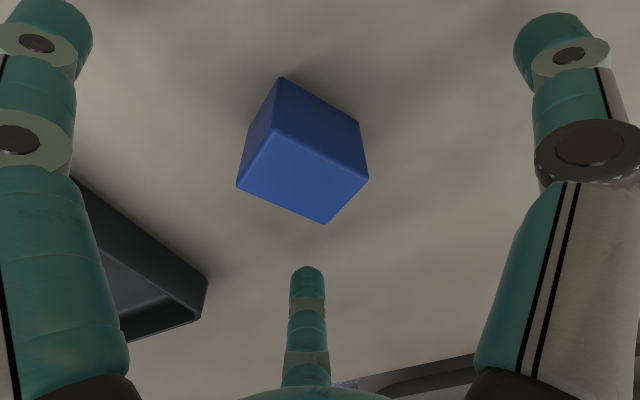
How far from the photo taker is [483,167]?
174 mm

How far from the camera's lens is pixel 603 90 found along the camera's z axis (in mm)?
76

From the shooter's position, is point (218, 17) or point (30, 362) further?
point (218, 17)

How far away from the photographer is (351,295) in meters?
0.25

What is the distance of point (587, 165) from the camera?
6.4 centimetres

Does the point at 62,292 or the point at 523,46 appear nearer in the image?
the point at 62,292

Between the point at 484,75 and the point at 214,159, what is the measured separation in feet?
0.40

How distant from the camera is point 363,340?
301 mm

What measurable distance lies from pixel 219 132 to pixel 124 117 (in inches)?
1.56

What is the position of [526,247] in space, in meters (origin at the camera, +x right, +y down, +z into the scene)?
(0.036, 0.008, 0.061)

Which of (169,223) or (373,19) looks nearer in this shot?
(373,19)

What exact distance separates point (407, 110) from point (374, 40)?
0.111 feet

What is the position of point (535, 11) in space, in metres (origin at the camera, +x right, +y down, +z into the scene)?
(0.077, -0.067, 0.126)

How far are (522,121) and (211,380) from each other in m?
0.35

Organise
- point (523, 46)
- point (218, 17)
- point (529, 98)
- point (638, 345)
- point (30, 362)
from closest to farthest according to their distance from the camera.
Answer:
1. point (30, 362)
2. point (523, 46)
3. point (218, 17)
4. point (529, 98)
5. point (638, 345)

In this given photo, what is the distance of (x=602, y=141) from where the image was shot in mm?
66

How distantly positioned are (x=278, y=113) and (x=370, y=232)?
0.356 ft

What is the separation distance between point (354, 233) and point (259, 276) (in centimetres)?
7.3

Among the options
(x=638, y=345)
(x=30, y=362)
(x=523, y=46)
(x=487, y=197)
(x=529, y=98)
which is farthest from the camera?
(x=638, y=345)

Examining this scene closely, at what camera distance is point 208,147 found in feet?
0.53

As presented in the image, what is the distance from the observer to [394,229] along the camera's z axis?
20.4 centimetres

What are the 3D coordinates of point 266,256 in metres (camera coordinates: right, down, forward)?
(-0.033, 0.035, 0.219)

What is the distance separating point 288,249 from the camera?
8.45 inches
